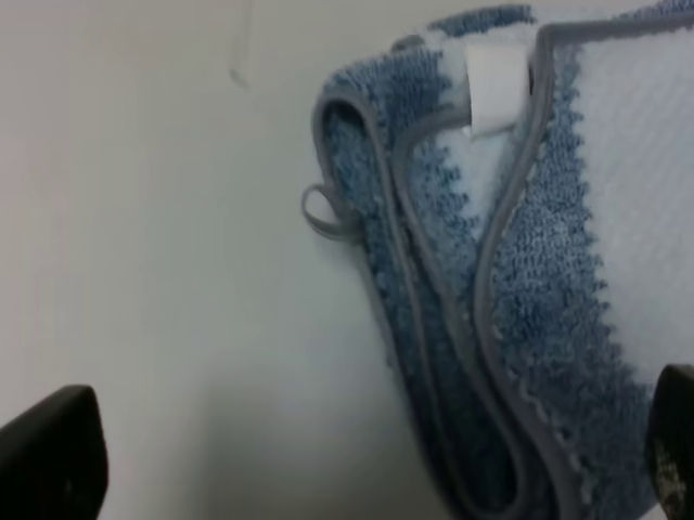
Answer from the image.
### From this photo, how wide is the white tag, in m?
0.020

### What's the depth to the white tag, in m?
0.232

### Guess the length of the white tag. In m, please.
0.032

